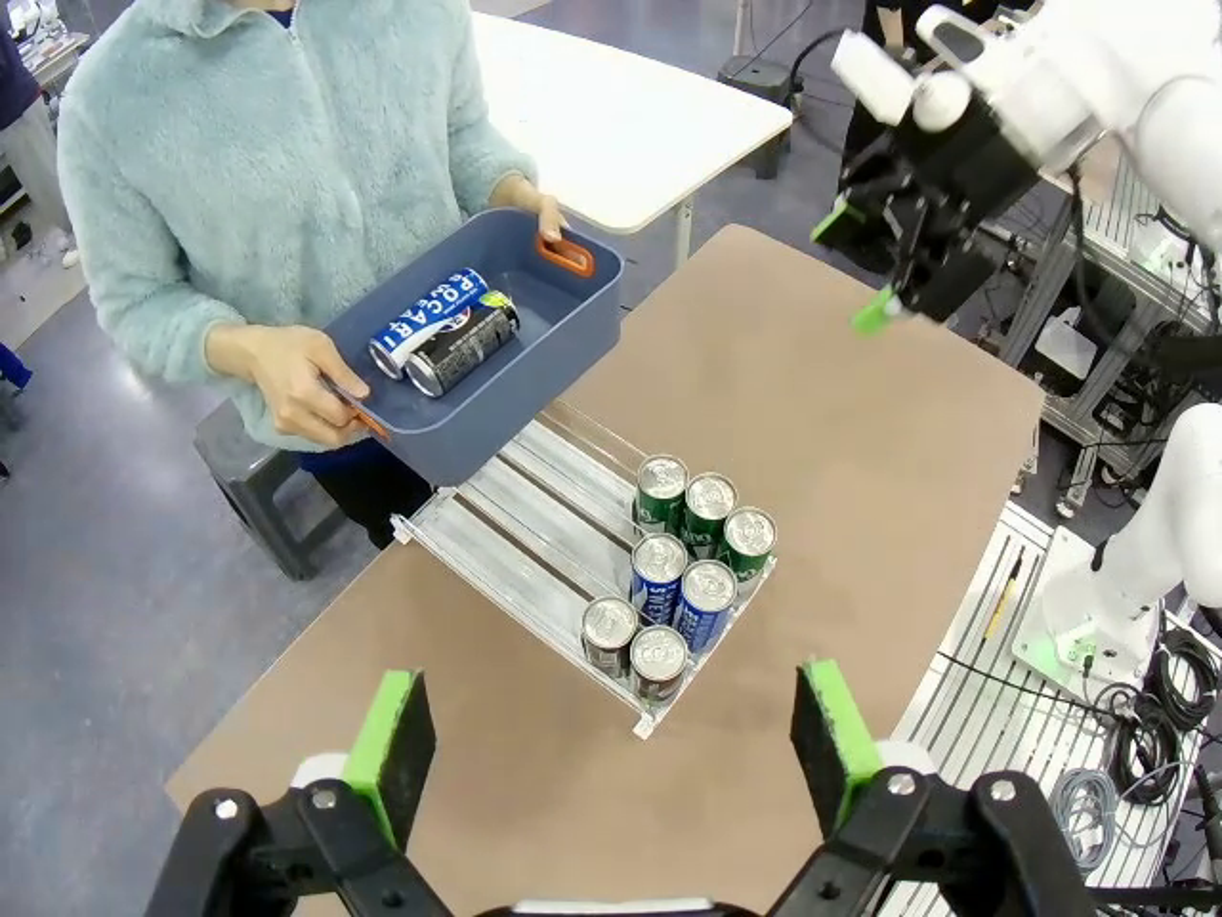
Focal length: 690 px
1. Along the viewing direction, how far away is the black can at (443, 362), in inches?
Around 25.0 inches
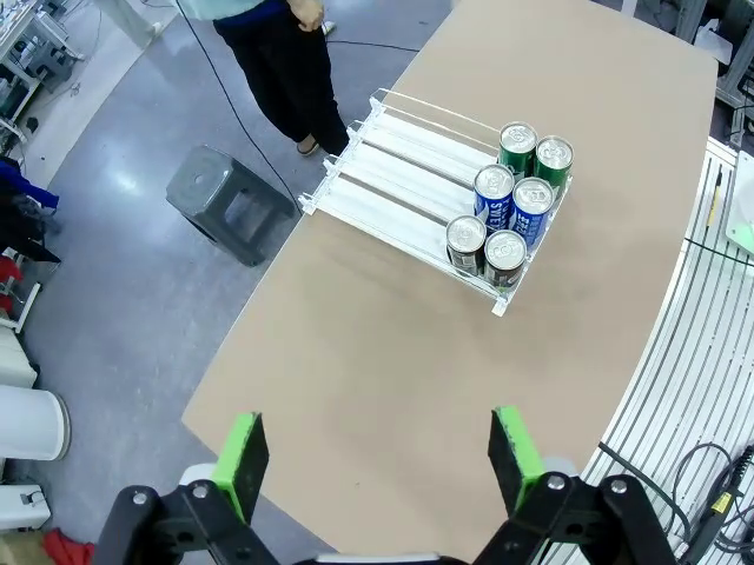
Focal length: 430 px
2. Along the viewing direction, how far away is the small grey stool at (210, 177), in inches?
Around 56.1 inches
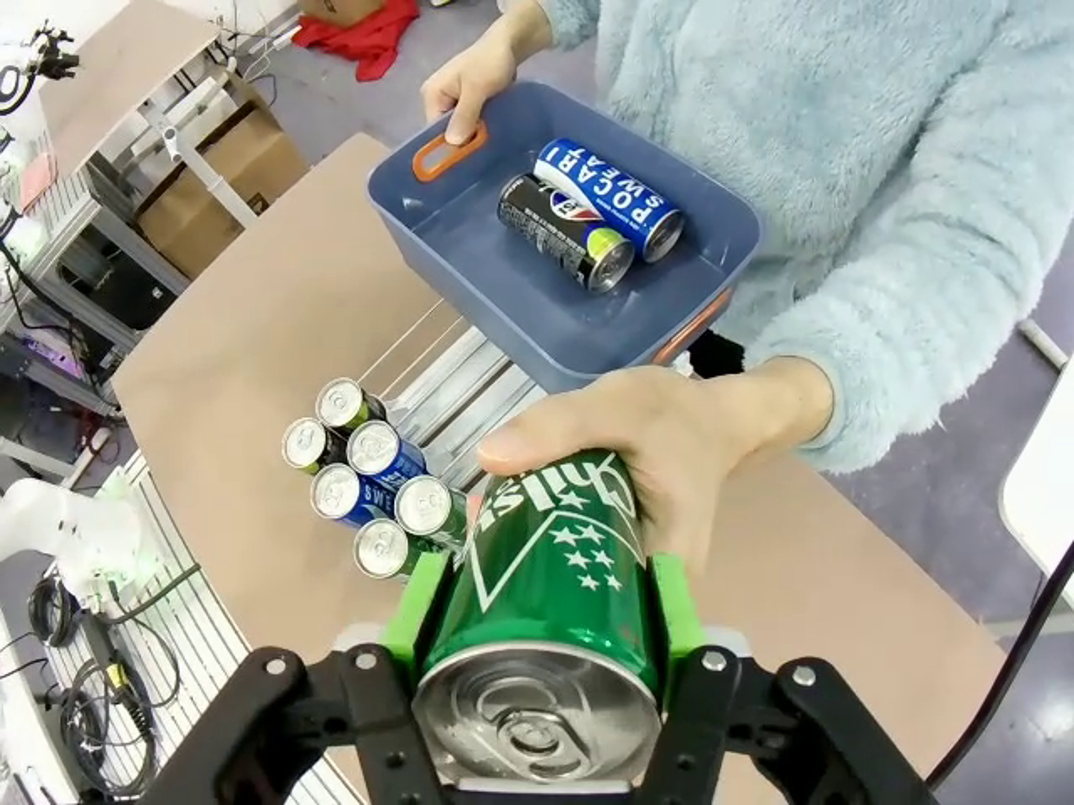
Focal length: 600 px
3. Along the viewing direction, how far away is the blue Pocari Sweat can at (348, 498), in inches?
Around 20.6 inches
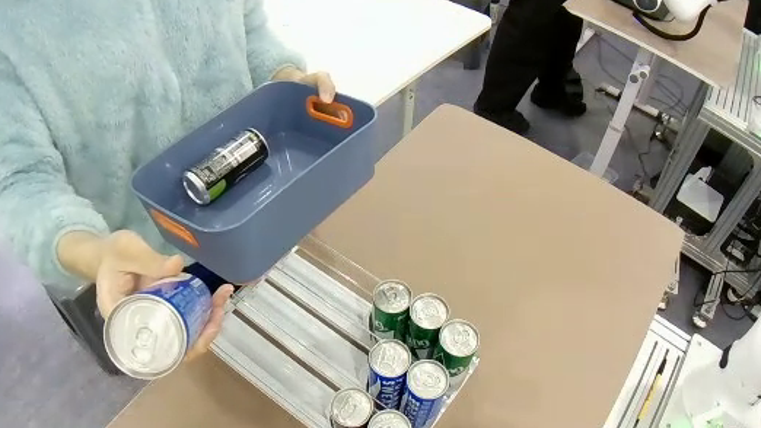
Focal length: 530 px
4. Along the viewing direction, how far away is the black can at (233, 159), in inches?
Around 25.7 inches
